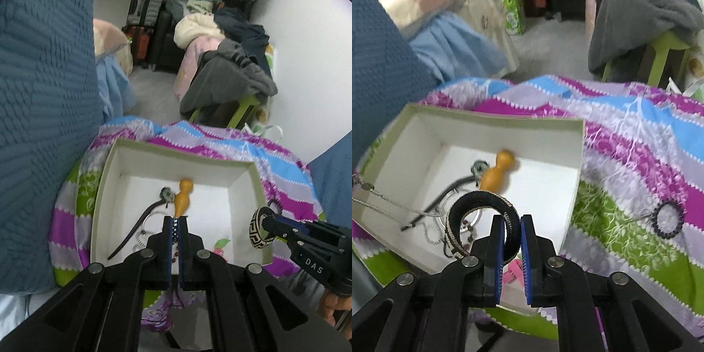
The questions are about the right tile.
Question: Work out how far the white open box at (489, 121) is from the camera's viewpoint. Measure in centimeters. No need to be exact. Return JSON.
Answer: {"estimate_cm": 23}

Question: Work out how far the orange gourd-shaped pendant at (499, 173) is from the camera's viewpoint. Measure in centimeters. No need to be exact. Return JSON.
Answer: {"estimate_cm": 29}

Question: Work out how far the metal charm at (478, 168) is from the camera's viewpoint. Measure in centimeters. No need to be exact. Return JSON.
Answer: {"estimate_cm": 30}

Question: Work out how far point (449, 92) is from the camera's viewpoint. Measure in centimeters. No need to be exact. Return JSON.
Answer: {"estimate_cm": 31}

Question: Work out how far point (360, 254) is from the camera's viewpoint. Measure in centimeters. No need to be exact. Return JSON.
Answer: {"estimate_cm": 19}

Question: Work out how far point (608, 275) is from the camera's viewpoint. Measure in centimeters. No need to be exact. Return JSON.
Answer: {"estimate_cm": 21}

